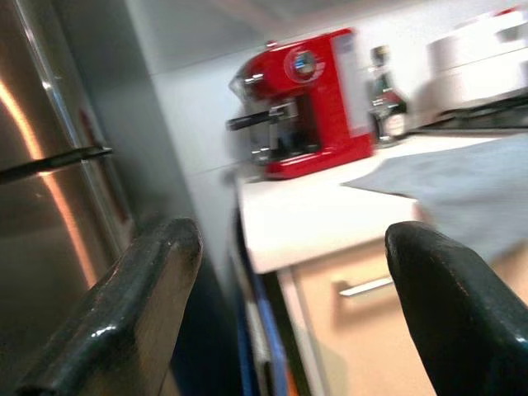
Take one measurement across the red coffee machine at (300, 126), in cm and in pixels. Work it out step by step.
Actual size: about 25.4 cm
Endpoints: (284, 45), (309, 172)
Size in pixels = sqrt((309 - 284)^2 + (172 - 45)^2) = 129 px
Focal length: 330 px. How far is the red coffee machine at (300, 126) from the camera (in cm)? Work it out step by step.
Depth = focal length * actual size / size in pixels = 330 * 25.4 / 129 = 65.0 cm
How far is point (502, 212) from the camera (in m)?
0.340
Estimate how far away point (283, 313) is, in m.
0.390
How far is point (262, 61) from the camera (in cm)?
66.0
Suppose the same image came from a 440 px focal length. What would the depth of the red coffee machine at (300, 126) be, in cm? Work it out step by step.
Depth = focal length * actual size / size in pixels = 440 * 25.4 / 129 = 86.6 cm
